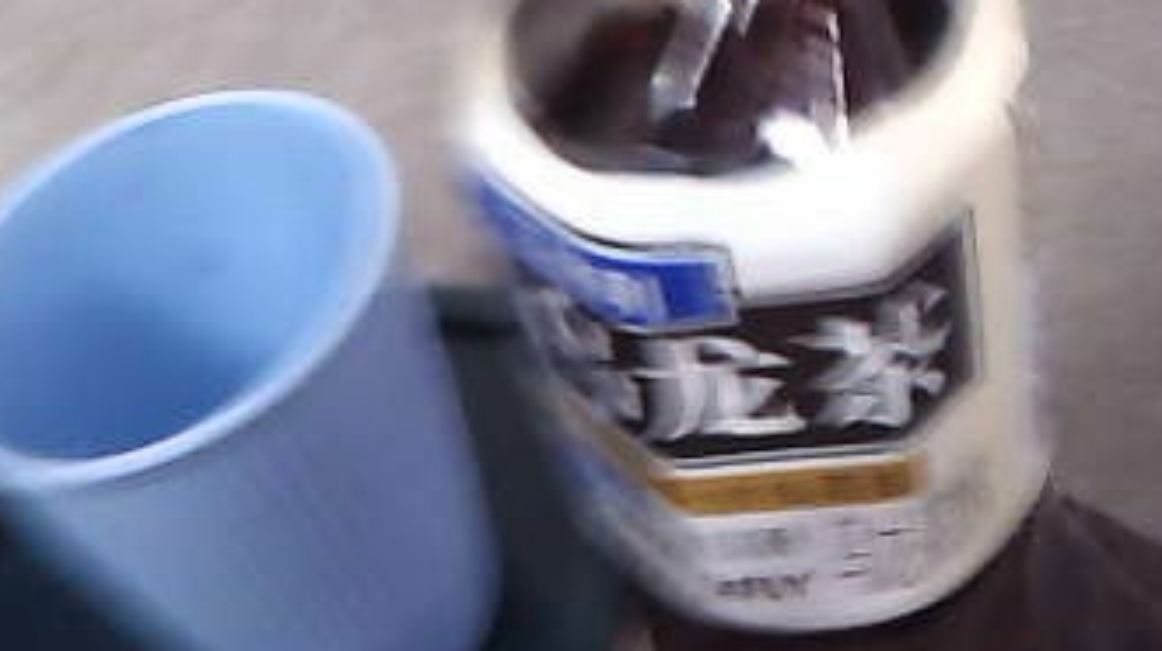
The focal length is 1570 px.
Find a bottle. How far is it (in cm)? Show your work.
Position in the image: (740, 127)
Opposite edges: (521, 287), (1020, 258)
Apparent size = √((1020 − 521)² + (287 − 258)²) = 500 px
True size ≈ 5.1 cm
Depth = focal length × true size ÷ apparent size = 1570 × 5.1 ÷ 500 = 16.0 cm
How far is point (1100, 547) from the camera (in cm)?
10.9
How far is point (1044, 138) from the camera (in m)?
0.367
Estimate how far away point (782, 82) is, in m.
0.148
